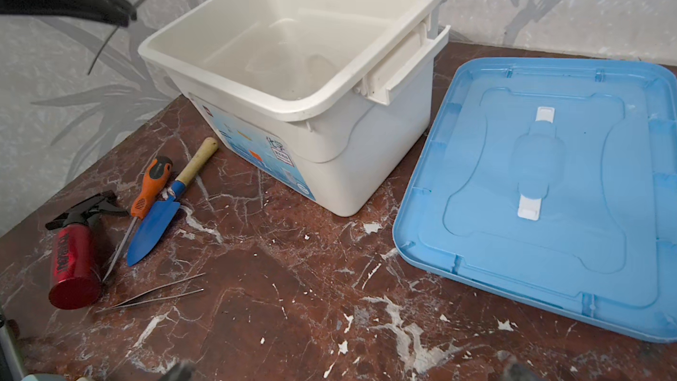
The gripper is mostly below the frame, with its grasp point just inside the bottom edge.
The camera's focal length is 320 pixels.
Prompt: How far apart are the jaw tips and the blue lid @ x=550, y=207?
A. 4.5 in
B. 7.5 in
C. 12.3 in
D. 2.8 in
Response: C

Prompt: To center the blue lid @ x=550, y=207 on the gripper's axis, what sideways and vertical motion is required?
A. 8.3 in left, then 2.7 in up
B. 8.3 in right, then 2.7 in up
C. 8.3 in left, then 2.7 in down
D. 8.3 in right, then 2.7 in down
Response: D

